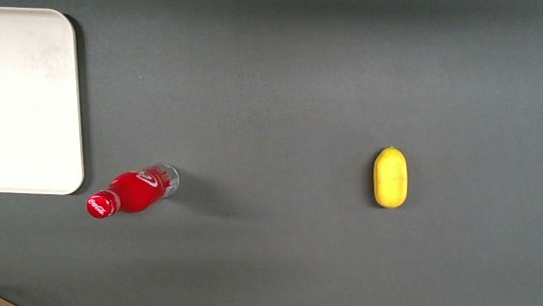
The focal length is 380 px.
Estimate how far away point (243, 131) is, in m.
0.562
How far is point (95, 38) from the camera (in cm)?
54.1
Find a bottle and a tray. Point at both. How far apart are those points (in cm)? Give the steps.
Bottle: at (130, 190), depth ≈ 44.7 cm
Tray: at (23, 103), depth ≈ 55.9 cm
Difference across the image ≈ 24.8 cm
Depth difference = 55.9 − 44.7 = 11.2 cm
Distance = √(difference across the image² + depth difference²) = √(24.8² + 11.2²) = 27.2 cm
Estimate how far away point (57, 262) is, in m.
0.603
